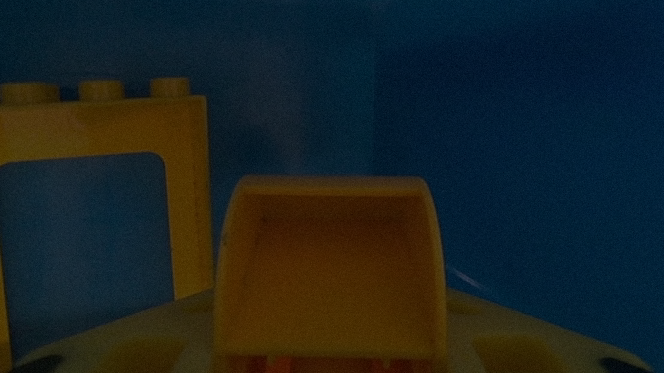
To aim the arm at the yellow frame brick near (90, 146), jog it 6.6 centimeters left and 1.3 centimeters up.
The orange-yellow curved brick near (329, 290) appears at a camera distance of 7.2 centimeters.
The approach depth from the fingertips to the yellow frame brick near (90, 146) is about 4.5 centimeters.
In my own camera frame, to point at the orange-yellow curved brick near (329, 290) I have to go up.
